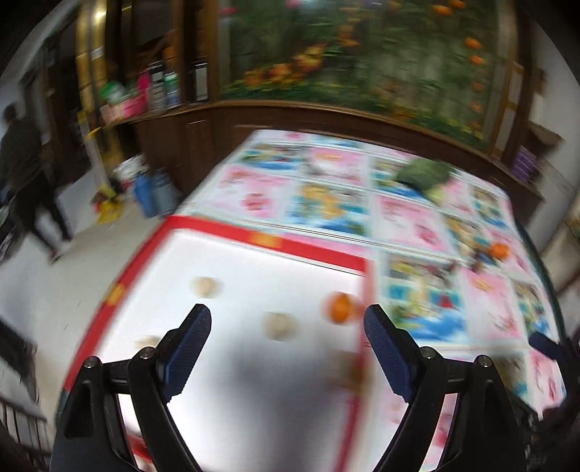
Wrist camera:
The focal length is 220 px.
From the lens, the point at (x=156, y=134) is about one hundred ten centimetres away.
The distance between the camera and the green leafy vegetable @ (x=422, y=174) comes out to thirty-seven centimetres.
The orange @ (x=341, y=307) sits nineteen centimetres from the camera.
